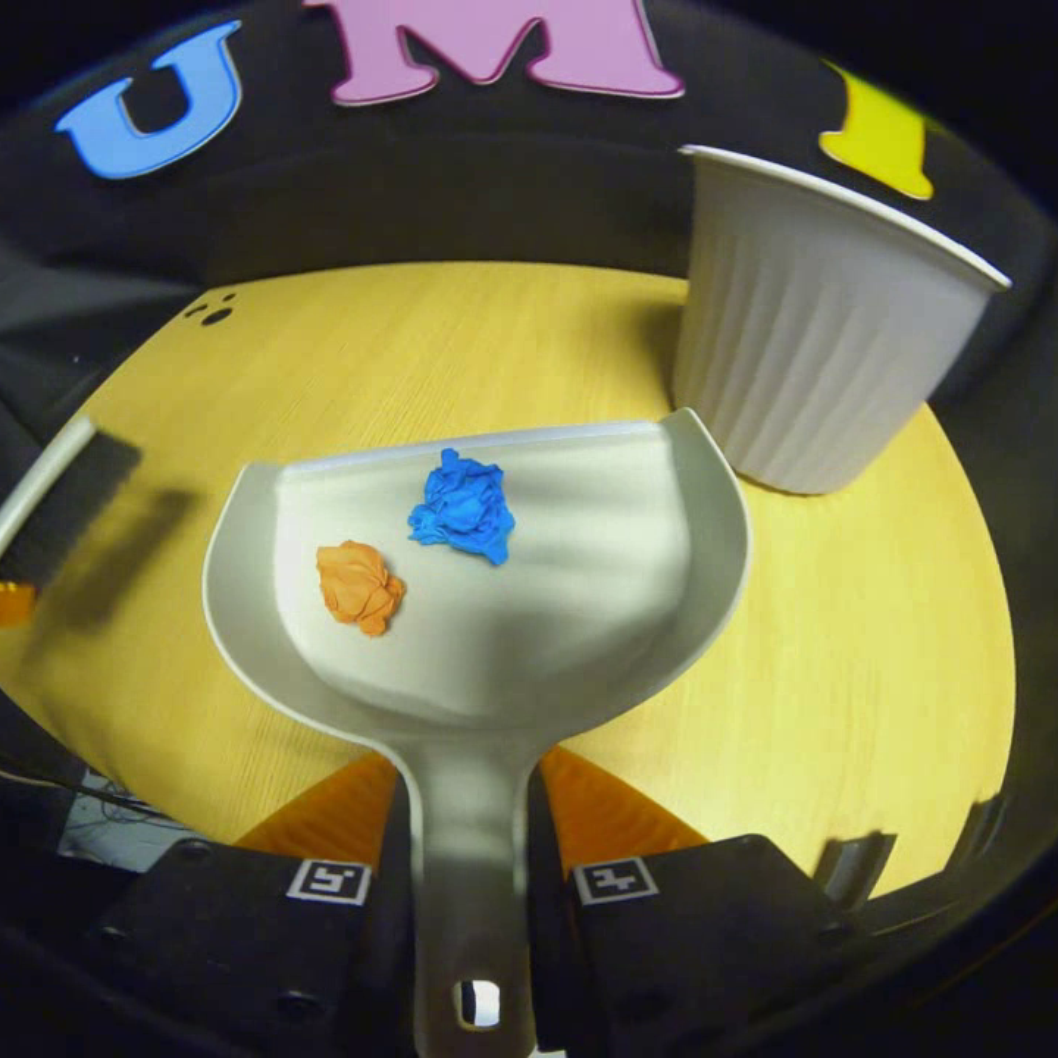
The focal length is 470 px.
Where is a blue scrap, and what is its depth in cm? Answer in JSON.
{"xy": [462, 506], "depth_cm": 17.7}
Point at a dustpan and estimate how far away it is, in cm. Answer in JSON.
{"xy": [554, 588], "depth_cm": 16.8}
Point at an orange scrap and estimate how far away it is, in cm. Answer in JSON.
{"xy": [359, 585], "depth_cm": 17.3}
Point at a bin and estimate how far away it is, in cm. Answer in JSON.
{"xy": [819, 338], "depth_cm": 14.9}
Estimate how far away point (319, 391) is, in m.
0.329
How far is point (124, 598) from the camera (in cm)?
24.4
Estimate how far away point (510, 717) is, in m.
0.143
